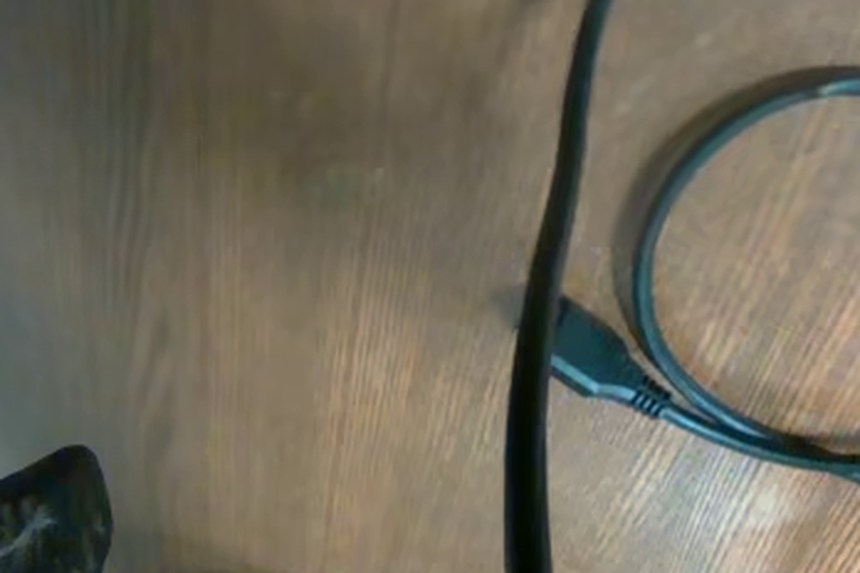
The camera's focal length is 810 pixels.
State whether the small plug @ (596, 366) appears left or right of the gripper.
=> The answer is right.
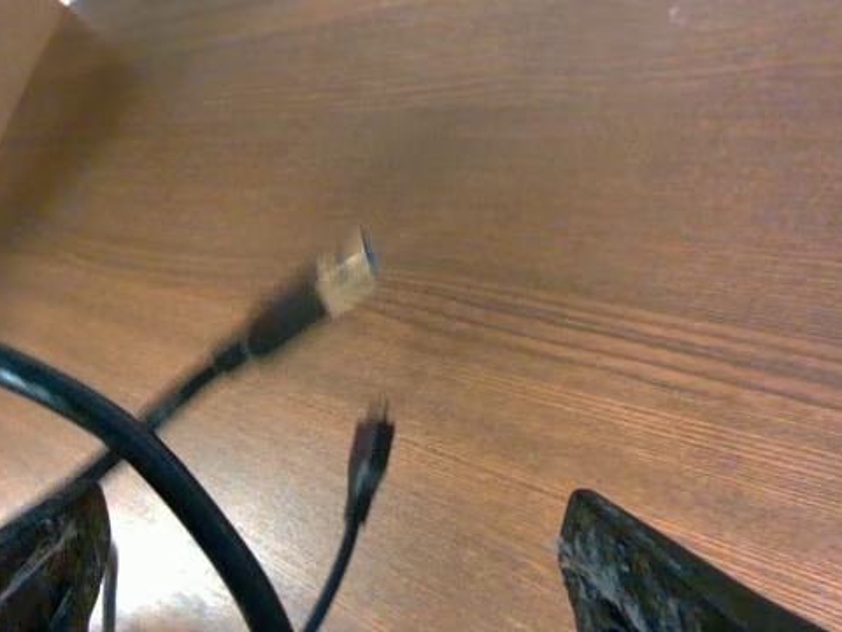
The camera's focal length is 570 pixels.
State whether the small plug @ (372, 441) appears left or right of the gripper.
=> The answer is right.
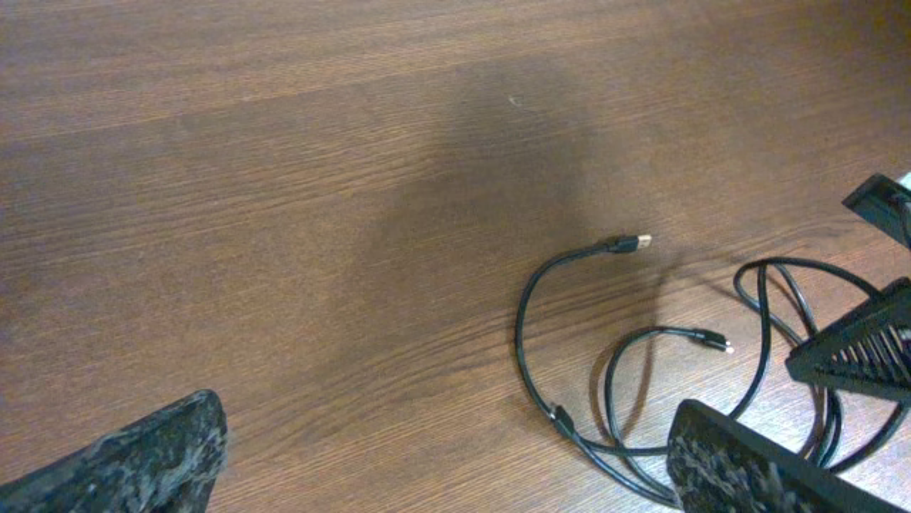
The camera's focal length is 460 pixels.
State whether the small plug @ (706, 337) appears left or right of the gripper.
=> The answer is right.
